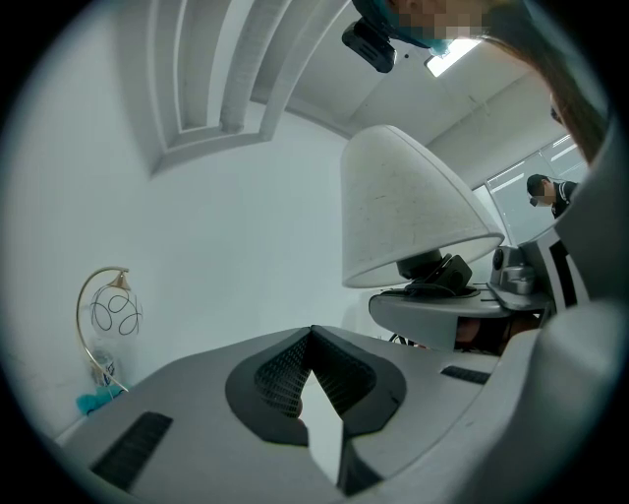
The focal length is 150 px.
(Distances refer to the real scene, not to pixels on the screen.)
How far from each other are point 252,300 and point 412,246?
1.725 feet

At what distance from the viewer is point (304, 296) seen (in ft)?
1.91

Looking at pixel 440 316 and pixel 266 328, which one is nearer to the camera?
pixel 440 316

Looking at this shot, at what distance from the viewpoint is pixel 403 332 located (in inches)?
3.67

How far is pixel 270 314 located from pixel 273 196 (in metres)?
0.51

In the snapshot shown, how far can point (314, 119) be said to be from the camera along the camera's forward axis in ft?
4.50

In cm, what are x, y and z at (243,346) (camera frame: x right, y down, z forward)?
(-4.1, 5.3, 7.1)

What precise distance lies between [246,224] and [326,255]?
0.38 metres

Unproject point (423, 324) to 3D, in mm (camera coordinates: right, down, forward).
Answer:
(73, 48, 82)

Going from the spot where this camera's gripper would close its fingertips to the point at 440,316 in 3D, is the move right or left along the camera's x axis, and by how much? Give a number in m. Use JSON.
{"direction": "right", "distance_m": 0.071}

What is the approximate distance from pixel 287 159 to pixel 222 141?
376mm

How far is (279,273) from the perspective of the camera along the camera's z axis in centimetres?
56.4

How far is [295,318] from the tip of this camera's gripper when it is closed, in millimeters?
479

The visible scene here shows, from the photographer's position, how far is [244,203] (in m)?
0.57

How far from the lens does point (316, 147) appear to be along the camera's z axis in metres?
0.95

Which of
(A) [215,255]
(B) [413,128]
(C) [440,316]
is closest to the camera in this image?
(C) [440,316]

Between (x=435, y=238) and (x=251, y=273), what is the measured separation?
543 millimetres

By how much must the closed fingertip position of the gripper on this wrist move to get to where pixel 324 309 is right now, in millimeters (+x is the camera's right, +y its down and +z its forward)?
(30, 187, 496)

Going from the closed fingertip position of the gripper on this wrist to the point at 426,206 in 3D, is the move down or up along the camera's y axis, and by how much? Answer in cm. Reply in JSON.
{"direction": "up", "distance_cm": 8.1}

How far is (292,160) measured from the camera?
78.2 centimetres

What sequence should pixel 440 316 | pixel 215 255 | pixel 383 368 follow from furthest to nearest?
pixel 215 255 → pixel 440 316 → pixel 383 368

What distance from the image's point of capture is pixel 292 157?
0.79 meters

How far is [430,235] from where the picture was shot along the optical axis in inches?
2.62

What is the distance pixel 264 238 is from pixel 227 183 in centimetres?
30.7

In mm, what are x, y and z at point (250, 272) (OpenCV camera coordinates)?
(-239, 70, 511)

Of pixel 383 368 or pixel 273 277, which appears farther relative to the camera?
pixel 273 277

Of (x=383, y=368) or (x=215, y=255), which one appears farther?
(x=215, y=255)
